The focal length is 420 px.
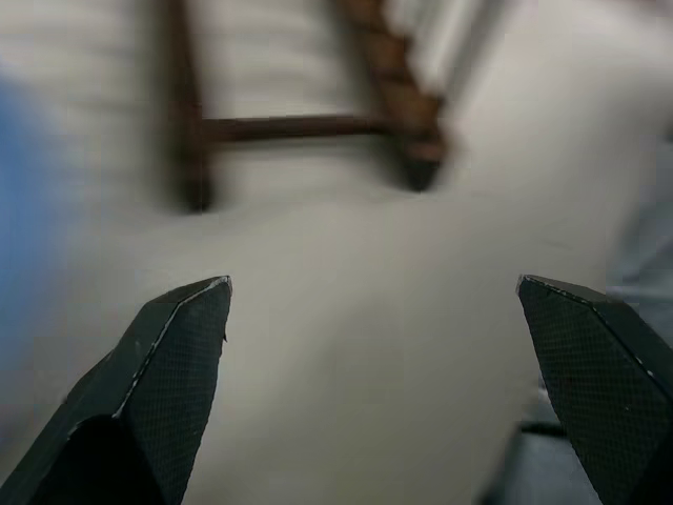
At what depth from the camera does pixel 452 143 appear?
0.178 m

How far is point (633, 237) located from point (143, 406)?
0.212 m

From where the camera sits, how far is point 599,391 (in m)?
0.071

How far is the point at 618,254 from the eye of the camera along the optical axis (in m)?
0.183

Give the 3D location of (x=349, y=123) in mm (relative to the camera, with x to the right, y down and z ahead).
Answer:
(7, -56, 182)

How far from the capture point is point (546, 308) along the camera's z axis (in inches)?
3.53

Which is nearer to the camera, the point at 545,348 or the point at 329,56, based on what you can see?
the point at 545,348

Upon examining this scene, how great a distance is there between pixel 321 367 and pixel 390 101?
12.4 centimetres

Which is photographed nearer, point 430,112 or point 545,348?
point 545,348

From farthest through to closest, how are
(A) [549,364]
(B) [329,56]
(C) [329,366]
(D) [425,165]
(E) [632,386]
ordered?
(B) [329,56] > (D) [425,165] > (C) [329,366] > (A) [549,364] > (E) [632,386]

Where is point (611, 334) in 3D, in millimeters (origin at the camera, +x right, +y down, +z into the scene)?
(46, 14, 68)

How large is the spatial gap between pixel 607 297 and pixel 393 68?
15.3cm

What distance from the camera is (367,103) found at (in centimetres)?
20.1

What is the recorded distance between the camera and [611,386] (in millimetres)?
68

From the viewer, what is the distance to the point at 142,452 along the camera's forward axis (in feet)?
0.199

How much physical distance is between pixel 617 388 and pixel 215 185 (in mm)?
135

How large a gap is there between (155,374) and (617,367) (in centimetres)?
7.3

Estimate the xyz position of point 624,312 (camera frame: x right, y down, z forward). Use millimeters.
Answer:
(51, 11, 73)

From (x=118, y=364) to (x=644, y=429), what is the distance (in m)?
0.079

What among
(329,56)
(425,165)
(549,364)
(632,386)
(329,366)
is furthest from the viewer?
(329,56)

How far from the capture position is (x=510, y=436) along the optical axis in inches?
4.93

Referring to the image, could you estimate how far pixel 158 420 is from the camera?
0.214 feet

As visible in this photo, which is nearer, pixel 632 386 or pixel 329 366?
pixel 632 386
